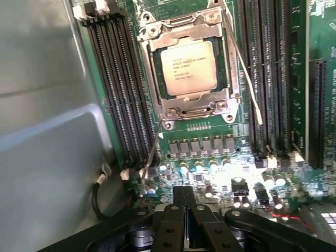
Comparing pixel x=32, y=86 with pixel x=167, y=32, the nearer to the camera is pixel x=32, y=86.
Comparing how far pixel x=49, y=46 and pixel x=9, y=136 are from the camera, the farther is pixel x=49, y=46.
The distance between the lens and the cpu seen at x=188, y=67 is 16.9 cm.
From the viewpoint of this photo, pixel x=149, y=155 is 20.5 cm away.
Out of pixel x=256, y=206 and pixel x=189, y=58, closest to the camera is pixel x=189, y=58.
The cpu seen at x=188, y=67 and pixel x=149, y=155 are 9.2 cm apart.
